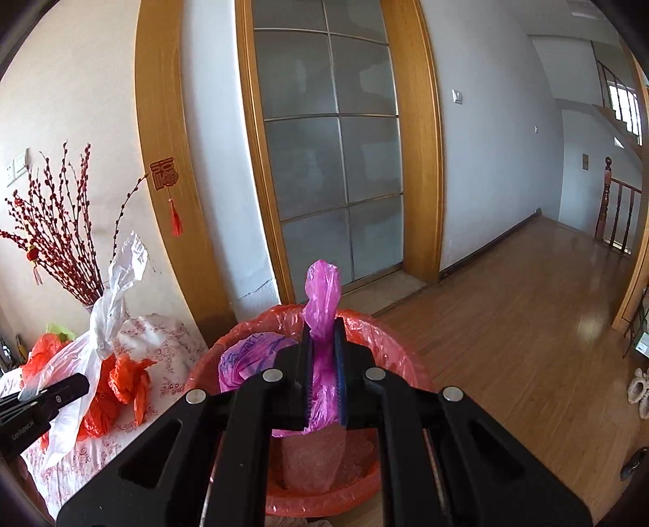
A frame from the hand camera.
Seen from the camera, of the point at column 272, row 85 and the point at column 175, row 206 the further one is the point at column 272, row 85.
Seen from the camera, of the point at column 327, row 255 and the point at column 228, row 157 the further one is the point at column 327, row 255.
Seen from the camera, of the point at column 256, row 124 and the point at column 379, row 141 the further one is the point at column 379, row 141.
